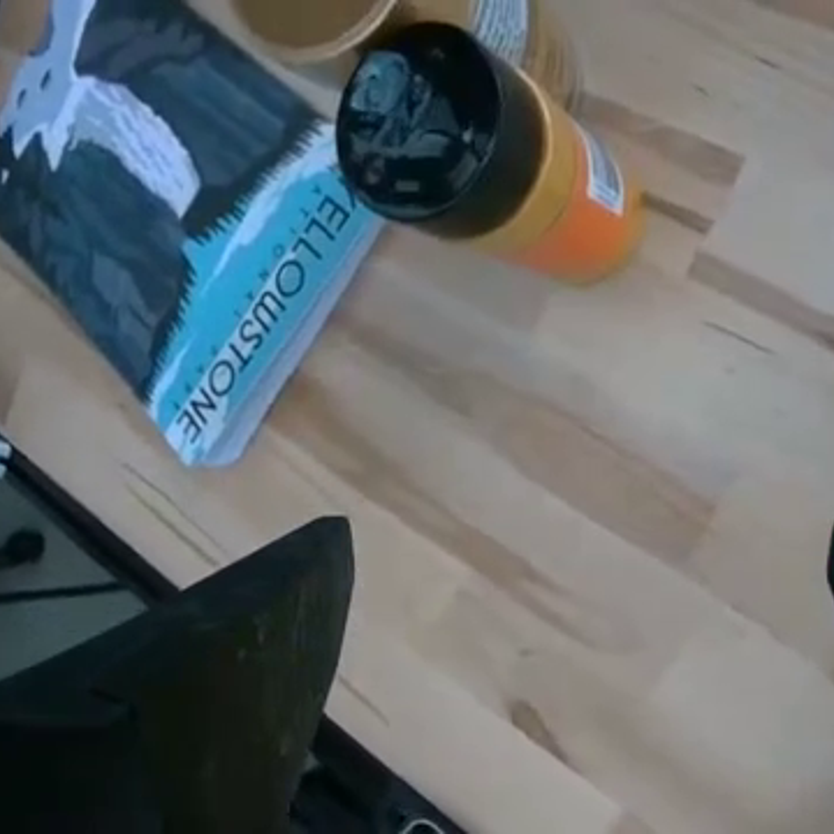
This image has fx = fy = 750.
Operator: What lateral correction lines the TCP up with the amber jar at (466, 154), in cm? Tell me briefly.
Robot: Probably 2.4cm to the left.
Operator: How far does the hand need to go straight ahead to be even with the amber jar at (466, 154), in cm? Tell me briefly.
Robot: Approximately 7.6cm.
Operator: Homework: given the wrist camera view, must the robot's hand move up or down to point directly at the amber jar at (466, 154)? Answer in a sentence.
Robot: It's up.
